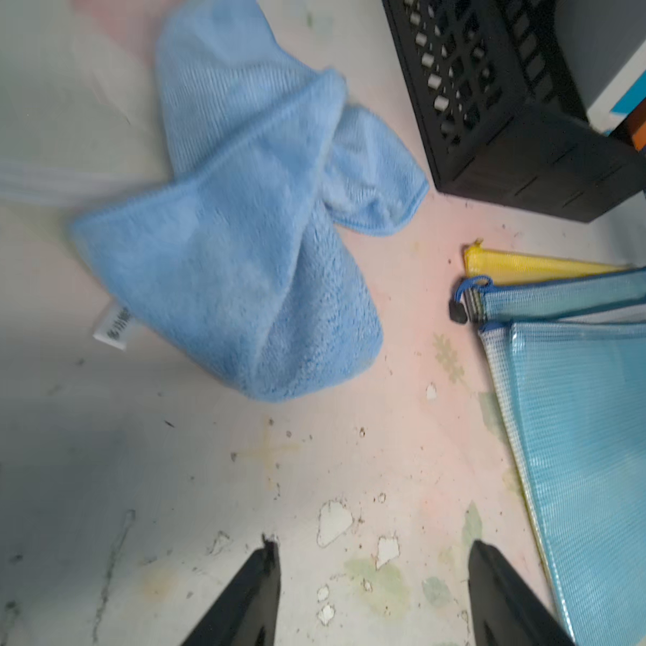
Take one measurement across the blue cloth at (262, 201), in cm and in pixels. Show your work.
Actual size ≈ 15.0 cm
Edges: (163, 335), (346, 89)
Apparent size = √((346 − 163)² + (335 − 89)²) = 307 px
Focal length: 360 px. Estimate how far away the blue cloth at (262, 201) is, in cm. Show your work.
Depth = focal length × actual size / apparent size = 360 × 15.0 / 307 = 17.6 cm
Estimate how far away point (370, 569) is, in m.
0.19
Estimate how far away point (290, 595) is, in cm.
16.4
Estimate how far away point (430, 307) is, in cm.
25.9
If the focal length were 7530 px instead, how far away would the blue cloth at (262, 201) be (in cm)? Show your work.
Depth = focal length × actual size / apparent size = 7530 × 15.0 / 307 = 367.9 cm
